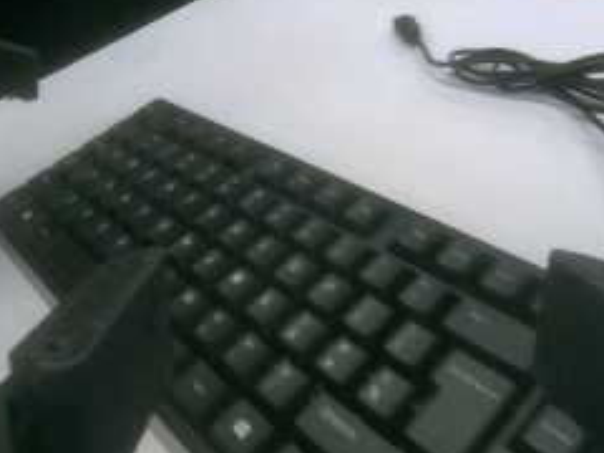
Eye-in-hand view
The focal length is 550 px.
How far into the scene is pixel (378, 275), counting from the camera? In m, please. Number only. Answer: 0.204
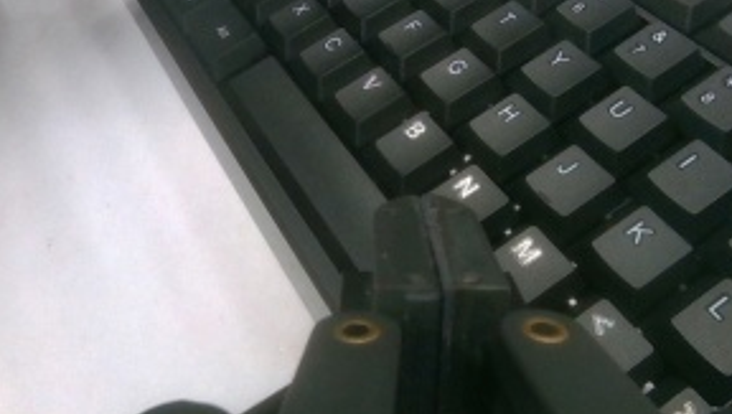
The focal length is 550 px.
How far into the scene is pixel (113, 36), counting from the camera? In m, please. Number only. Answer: 0.193
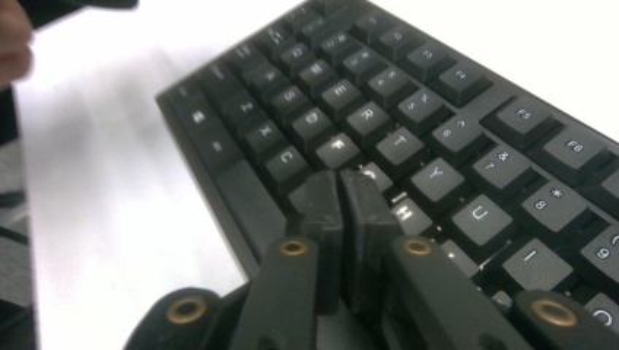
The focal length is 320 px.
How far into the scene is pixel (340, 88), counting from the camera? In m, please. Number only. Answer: 0.142
